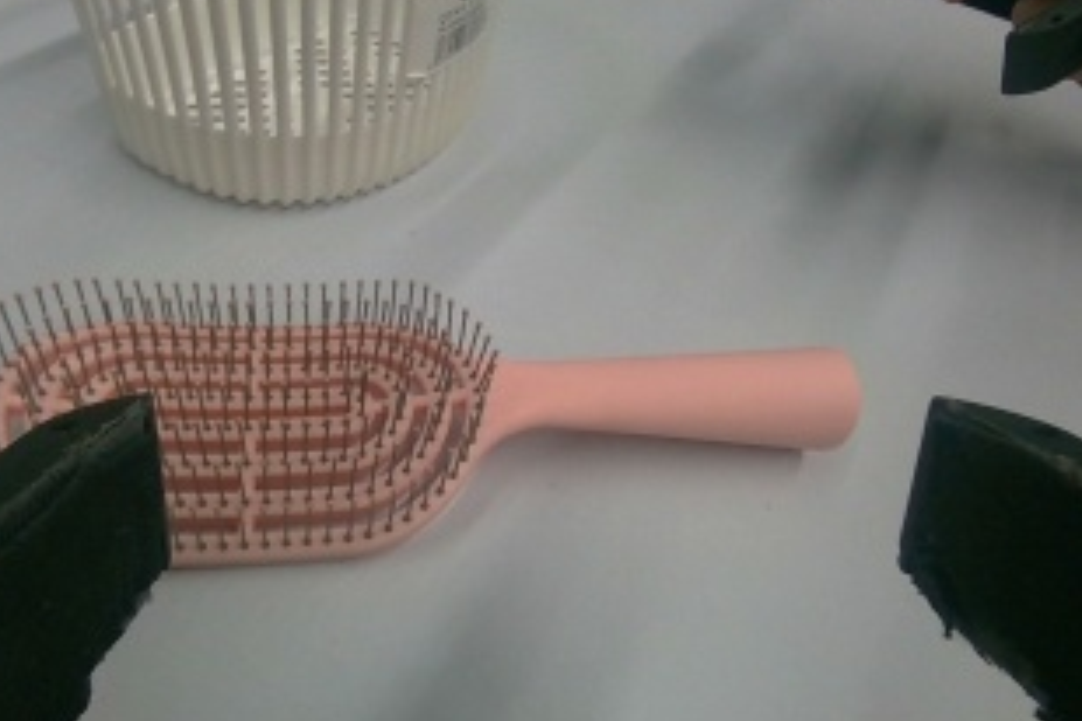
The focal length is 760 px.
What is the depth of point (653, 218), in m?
0.289
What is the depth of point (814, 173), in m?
0.325
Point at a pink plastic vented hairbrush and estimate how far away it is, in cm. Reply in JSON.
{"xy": [337, 393], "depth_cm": 20.1}
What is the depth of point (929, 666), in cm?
18.8
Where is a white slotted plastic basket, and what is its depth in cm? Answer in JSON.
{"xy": [292, 61], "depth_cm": 21.8}
